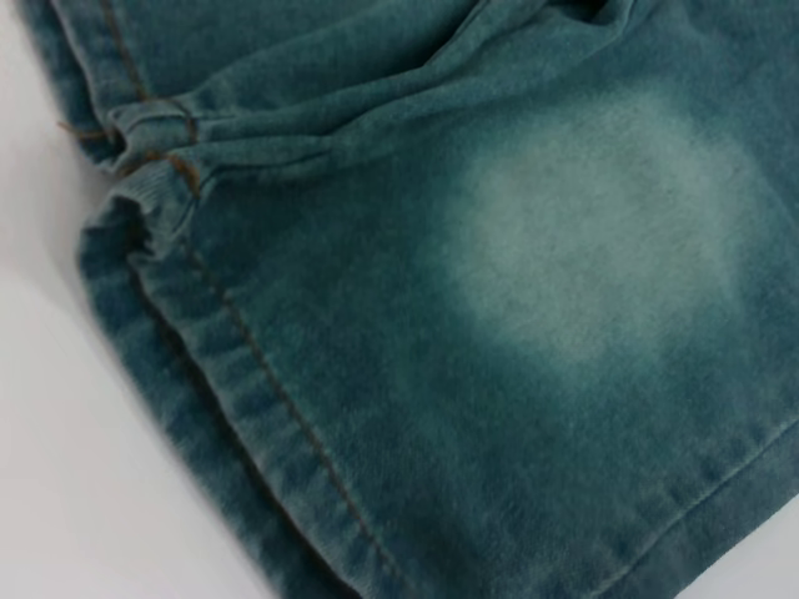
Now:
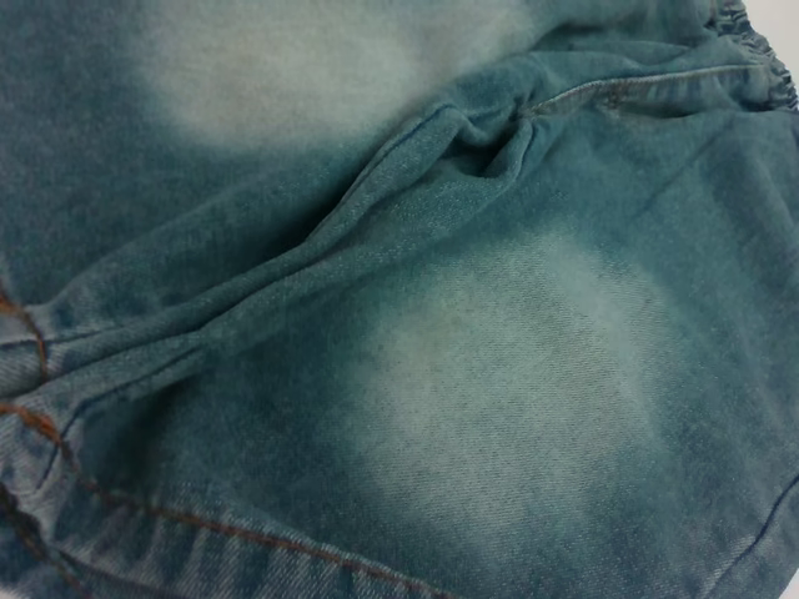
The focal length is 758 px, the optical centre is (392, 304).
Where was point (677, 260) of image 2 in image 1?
[767, 134]
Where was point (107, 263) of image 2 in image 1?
[241, 66]
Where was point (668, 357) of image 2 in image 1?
[751, 226]
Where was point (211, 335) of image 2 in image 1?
[342, 140]
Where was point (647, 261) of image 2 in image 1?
[738, 132]
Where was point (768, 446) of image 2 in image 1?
out of view
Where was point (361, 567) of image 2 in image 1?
[456, 378]
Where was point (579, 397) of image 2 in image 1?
[662, 253]
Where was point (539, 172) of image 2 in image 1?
[639, 32]
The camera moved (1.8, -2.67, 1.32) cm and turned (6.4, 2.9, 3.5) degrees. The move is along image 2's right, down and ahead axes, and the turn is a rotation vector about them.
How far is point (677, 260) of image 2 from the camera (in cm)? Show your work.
Same point in image 1: (767, 134)
Lens distortion: small
Corrected for the turn = (767, 134) rotated by (-6.4, -2.9, -3.5) degrees = (706, 204)
Disparity in y = 204 - 260 = -56 px
Pixels from centre = 204 - 304 = -100 px
Depth = (focal length × move down - pixels from centre × move ahead) / disparity = (758 × (-2.67) - (-100) × 1.32) / (-56) = (-2023.86 - (-132)) / (-56) = -1891.86 / (-56) = 33.8 cm
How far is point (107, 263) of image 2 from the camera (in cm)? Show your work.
Same point in image 1: (241, 66)
Lens distortion: small
Corrected for the turn = (241, 66) rotated by (-6.4, -2.9, -3.5) degrees = (194, 165)
Disparity in y = 165 - 263 = -98 px
Pixels from centre = 165 - 304 = -139 px
Depth = (focal length × move down - pixels from centre × move ahead) / disparity = (758 × (-2.67) - (-139) × 1.32) / (-98) = (-2023.86 - (-183.48)) / (-98) = -1840.38 / (-98) = 18.8 cm
